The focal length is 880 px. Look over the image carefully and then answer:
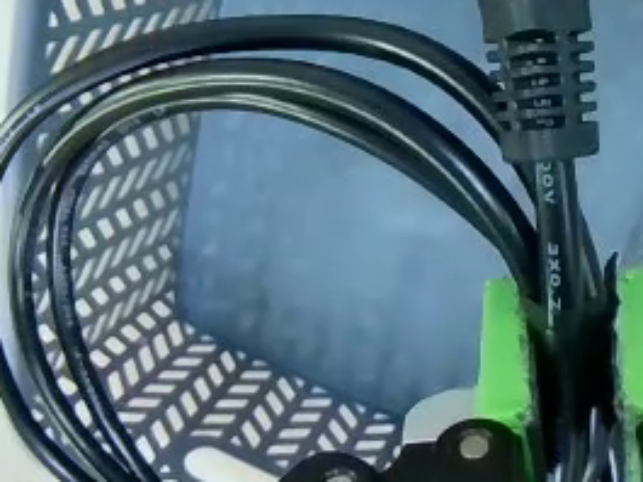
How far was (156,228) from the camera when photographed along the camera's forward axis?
41.5 cm

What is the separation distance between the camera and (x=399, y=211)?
0.39m

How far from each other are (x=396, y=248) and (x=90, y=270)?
0.14 m

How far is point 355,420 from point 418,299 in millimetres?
72

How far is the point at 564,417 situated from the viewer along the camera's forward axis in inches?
5.66

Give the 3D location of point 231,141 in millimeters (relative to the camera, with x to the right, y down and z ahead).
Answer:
(-42, -45, 406)

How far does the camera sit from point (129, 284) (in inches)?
16.25

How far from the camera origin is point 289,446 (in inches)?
15.74

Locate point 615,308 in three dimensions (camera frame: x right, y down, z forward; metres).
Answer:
(0.048, 0.012, 0.140)

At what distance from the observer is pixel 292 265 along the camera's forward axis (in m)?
0.42

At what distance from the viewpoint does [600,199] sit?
0.34 meters

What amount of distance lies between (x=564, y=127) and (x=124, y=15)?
0.23m

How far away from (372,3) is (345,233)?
0.349 feet

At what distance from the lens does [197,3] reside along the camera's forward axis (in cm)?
36.5

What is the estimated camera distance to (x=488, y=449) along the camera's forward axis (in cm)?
10.8

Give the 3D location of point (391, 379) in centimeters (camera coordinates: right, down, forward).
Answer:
(3.3, 6.7, 42.4)

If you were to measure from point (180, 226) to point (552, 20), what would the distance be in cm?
33.0
